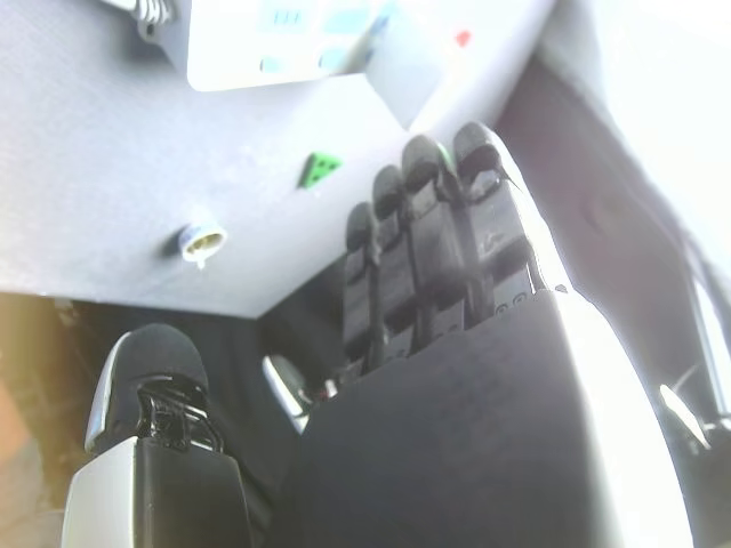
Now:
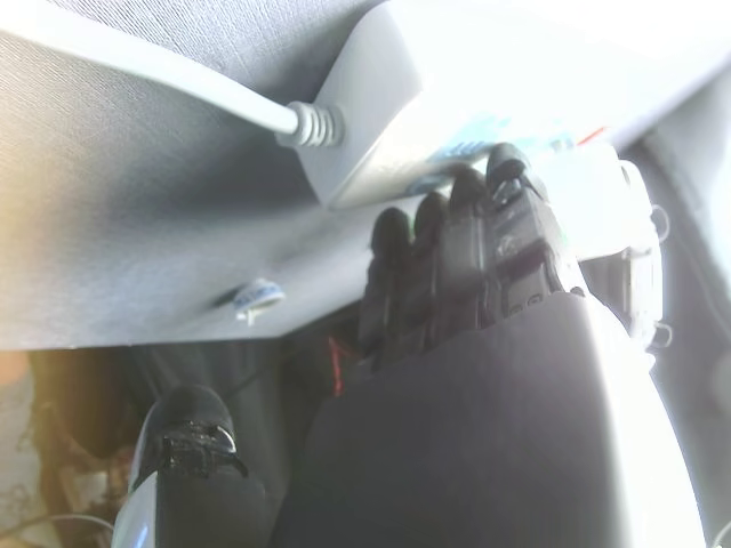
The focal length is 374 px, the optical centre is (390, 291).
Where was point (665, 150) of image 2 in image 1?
[556, 60]
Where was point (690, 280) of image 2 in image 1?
[609, 174]
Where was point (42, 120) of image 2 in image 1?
out of view
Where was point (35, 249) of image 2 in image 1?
out of view
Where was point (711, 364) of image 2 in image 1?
[643, 244]
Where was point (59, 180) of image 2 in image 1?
out of view
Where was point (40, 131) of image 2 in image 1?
out of view
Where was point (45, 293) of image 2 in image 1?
[2, 214]
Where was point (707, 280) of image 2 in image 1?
[623, 170]
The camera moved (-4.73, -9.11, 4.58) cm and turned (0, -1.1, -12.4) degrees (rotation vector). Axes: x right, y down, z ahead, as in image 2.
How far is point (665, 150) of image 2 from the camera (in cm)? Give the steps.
Same point in image 1: (556, 60)
Lens distortion: small
With the camera's turn undone = (556, 60) rotated by (0, 1.1, 12.4) degrees = (611, 100)
Disparity in x = 611 - 665 = -54 px
Pixels from centre = 611 - 390 = 221 px
Depth = (focal length * move right - pixels from centre * move ahead) / disparity = (374 * (-4.73) - 221 * 4.58) / (-54) = (-1769.02 - 1012.18) / (-54) = -2781.2 / (-54) = 51.5 cm
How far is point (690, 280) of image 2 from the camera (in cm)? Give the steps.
Same point in image 1: (609, 174)
Lens distortion: small
With the camera's turn undone = (609, 174) rotated by (0, 1.1, 12.4) degrees = (639, 224)
Disparity in y = 224 - 280 = -56 px
Pixels from centre = 224 - 291 = -67 px
Depth = (focal length * move down - pixels from centre * move ahead) / disparity = (374 * (-9.11) - (-67) * 4.58) / (-56) = (-3407.14 - (-306.86)) / (-56) = -3100.28 / (-56) = 55.4 cm
